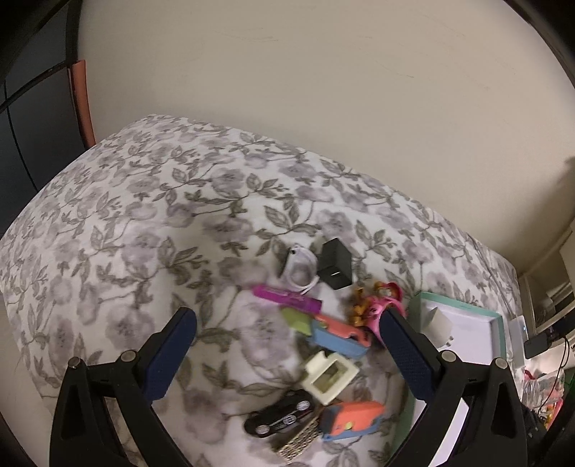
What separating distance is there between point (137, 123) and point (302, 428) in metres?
0.847

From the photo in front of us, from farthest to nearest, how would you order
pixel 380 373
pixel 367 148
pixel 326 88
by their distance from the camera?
pixel 367 148
pixel 326 88
pixel 380 373

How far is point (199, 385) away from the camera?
18.3 centimetres

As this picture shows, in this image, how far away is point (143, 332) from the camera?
0.663 ft

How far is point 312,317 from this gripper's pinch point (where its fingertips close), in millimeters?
116

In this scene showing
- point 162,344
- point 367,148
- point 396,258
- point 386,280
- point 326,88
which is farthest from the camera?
point 367,148

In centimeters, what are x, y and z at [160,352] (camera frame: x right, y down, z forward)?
(-4.9, 4.1, 6.9)

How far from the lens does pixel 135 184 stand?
342 millimetres

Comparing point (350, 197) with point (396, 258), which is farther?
point (350, 197)

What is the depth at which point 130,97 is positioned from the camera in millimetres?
558

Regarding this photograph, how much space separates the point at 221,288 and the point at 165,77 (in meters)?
0.708

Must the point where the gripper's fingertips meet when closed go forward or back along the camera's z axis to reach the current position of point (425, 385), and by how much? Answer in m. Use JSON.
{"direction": "back", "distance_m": 0.072}

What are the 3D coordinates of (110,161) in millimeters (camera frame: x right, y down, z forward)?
(-428, -207, 379)

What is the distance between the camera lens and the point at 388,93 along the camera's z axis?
328mm

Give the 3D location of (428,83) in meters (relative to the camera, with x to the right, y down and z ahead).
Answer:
(0.275, -0.317, 0.271)

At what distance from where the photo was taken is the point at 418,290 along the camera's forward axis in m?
0.292

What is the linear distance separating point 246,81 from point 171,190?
0.334 meters

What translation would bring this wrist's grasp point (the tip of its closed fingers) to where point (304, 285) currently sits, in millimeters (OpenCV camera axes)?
(22, 14, 143)

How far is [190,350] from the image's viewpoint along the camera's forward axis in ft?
0.668

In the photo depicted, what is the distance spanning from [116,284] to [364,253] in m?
0.359

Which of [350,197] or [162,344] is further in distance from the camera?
[350,197]

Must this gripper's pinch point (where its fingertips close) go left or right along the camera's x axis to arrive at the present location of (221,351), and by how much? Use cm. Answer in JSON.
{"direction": "left", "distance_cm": 7.0}

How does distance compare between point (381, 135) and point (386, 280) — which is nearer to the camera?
point (386, 280)

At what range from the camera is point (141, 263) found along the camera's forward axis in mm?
252

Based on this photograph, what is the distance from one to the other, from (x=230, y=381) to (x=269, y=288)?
0.383ft

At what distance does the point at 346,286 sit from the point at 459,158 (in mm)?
384

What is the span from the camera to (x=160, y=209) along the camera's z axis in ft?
1.023
